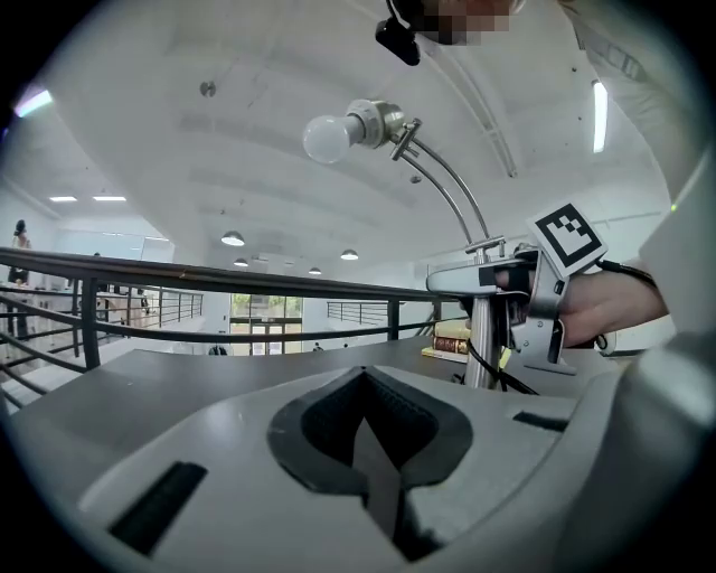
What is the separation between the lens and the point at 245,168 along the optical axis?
2.871 metres

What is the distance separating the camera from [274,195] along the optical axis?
12.662 feet

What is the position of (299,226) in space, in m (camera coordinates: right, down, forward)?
(-2.005, -1.956, 5.370)

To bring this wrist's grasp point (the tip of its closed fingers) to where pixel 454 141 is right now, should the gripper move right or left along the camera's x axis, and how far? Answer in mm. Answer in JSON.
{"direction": "right", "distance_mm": 1691}

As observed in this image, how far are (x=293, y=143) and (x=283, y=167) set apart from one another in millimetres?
676

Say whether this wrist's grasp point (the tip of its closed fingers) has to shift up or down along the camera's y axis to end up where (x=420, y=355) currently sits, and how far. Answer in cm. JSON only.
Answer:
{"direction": "down", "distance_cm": 21.1}

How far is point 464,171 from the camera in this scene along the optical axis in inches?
114.53

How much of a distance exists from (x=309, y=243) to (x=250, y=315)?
13.367 ft

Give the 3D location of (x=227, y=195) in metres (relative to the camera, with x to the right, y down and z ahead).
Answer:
(-3.423, -2.336, 3.466)

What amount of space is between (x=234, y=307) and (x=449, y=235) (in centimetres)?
821.0

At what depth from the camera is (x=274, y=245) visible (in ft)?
20.369

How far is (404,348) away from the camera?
683 millimetres

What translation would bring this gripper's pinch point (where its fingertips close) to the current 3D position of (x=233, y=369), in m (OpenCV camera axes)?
(-0.353, 0.182, 0.264)

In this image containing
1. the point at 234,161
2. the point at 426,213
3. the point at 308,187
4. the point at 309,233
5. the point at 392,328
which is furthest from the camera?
the point at 309,233

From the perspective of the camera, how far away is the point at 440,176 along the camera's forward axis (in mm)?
3098

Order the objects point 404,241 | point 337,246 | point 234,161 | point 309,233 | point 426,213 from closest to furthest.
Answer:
point 234,161
point 426,213
point 404,241
point 309,233
point 337,246

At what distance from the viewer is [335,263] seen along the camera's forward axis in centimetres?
733.4

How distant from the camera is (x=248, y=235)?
5520 mm

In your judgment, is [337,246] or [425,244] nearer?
[425,244]

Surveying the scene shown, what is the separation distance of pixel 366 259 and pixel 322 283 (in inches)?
217.76

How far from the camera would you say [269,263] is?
6243 millimetres

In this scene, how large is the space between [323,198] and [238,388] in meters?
4.733

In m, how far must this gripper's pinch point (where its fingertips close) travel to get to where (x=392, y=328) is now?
0.906

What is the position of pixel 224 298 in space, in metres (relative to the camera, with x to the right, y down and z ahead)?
(-5.572, 0.571, 5.935)

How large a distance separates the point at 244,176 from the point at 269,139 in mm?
1242

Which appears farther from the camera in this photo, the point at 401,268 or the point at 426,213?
the point at 401,268

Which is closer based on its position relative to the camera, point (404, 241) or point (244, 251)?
point (404, 241)
